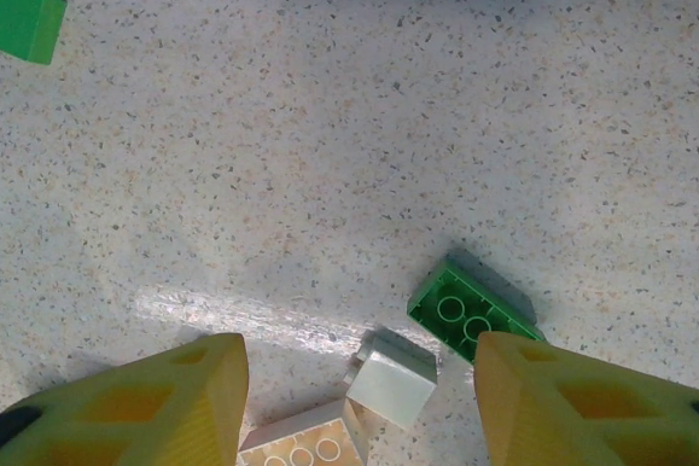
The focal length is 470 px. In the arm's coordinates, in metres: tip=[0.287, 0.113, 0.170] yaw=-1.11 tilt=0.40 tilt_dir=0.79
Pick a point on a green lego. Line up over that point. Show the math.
Green lego: at (25, 12)
Going straight down, the gripper lands at: (399, 222)
Error right in the image ≈ -0.198 m
Error up in the image ≈ 0.114 m
Image right, in the arm's axes = (cos(yaw), sin(yaw)) = (cos(-1.11), sin(-1.11)) = (0.445, -0.896)
Image up, in the arm's axes = (-sin(yaw), cos(yaw)) = (0.896, 0.445)
Move = error right · image right + error up · image up = -0.198 · (0.445, -0.896) + 0.114 · (0.896, 0.445) = (0.014, 0.228) m
New position = tip + move = (0.287, 0.113) + (0.014, 0.228) = (0.301, 0.341) m
Length of the move = √(0.014² + 0.228²) = 0.228 m
Lined up before moving (within 0.02 m)? 0.228 ≥ 0.02, so no
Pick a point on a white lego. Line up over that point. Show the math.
White lego: at (325, 435)
Going straight down, the gripper lands at: (399, 222)
Error right in the image ≈ -0.038 m
Error up in the image ≈ -0.112 m
Image right, in the arm's axes = (cos(yaw), sin(yaw)) = (cos(-1.11), sin(-1.11)) = (0.445, -0.896)
Image up, in the arm's axes = (-sin(yaw), cos(yaw)) = (0.896, 0.445)
Move = error right · image right + error up · image up = -0.038 · (0.445, -0.896) + (-0.112) · (0.896, 0.445) = (-0.117, -0.016) m
New position = tip + move = (0.287, 0.113) + (-0.117, -0.016) = (0.170, 0.097) m
Length of the move = √((-0.117)² + (-0.016)²) = 0.118 m
Lined up before moving (within 0.02 m)? 0.118 ≥ 0.02, so no
